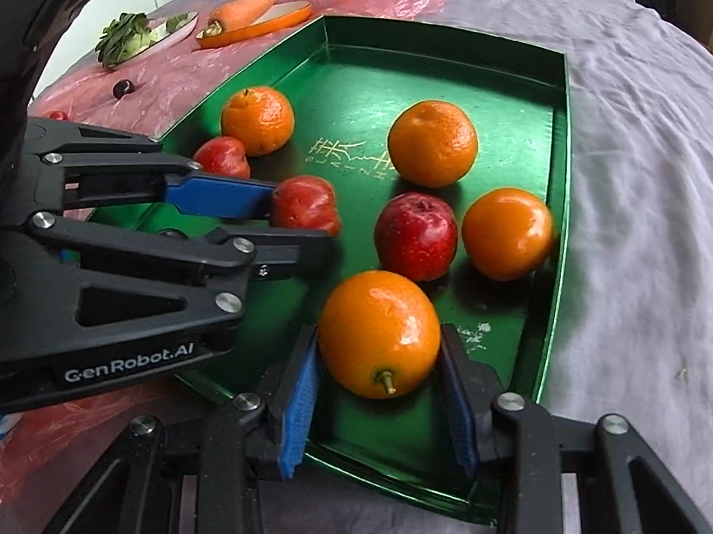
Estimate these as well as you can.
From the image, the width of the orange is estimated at 38 millimeters.
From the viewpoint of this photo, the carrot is 401 millimeters away.
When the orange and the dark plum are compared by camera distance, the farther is the dark plum.
